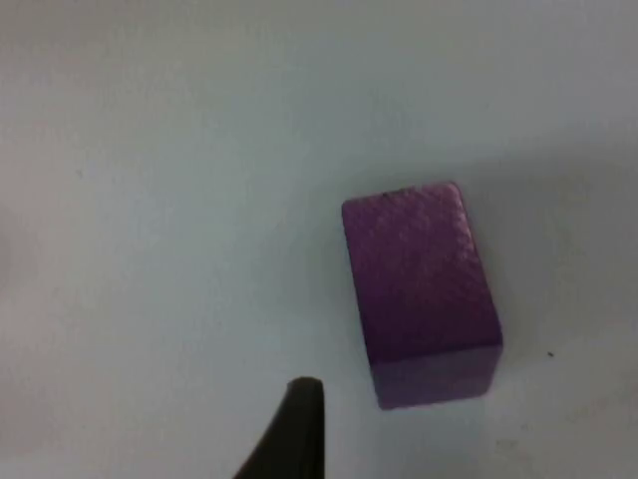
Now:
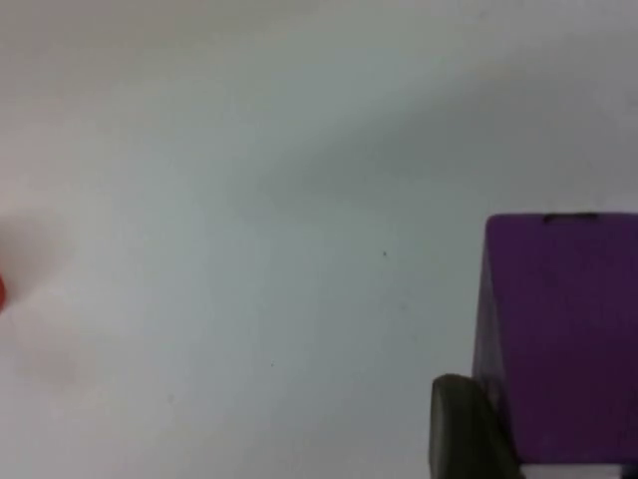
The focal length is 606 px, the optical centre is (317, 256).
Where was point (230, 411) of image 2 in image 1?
out of view
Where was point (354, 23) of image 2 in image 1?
out of view
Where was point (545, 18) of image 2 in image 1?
out of view
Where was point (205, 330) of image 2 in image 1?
[200, 404]
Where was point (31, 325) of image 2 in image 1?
out of view
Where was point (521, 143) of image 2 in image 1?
out of view
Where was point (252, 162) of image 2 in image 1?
[312, 173]
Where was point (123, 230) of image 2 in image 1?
[98, 242]
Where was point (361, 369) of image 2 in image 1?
out of view
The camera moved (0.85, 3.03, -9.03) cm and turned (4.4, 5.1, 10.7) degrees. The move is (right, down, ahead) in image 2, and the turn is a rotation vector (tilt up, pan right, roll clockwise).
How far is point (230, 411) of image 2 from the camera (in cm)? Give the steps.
Same point in image 1: out of view, so can't triangulate
Depth by eye ≈ 26.6 cm
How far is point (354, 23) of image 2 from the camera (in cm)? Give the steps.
Same point in image 1: out of view, so can't triangulate
Depth by eye ≈ 23.2 cm
